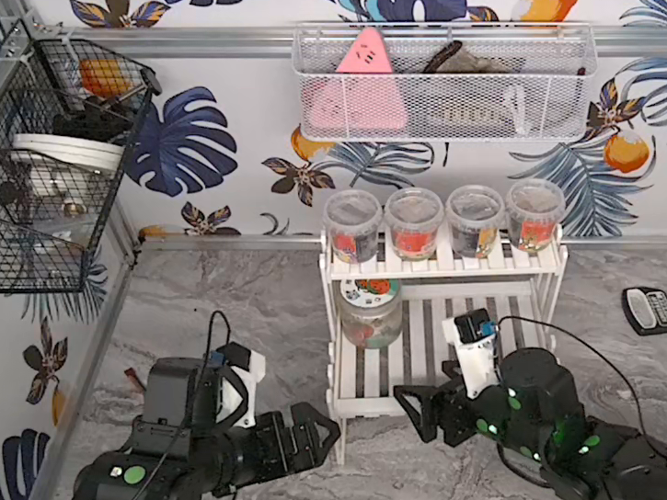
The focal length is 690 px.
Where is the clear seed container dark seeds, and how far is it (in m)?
(477, 212), 0.801 m
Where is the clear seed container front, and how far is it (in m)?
(414, 217), 0.795 m
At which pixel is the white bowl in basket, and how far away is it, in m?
(84, 153), 0.813 m
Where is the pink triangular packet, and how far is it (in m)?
(362, 95), 0.962 m
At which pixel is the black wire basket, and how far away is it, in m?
(14, 198), 0.944 m
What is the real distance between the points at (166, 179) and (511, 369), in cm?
78.5
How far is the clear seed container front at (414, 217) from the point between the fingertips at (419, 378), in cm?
19.6
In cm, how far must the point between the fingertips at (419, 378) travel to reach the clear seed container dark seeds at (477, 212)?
21.2
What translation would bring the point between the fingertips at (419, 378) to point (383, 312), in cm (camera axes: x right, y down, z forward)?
-4.6, -8.2, 3.8
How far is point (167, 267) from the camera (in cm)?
121.0
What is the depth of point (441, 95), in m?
0.96
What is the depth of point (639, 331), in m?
1.11
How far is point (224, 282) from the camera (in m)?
1.18
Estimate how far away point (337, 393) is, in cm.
87.8
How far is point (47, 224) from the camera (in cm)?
86.3
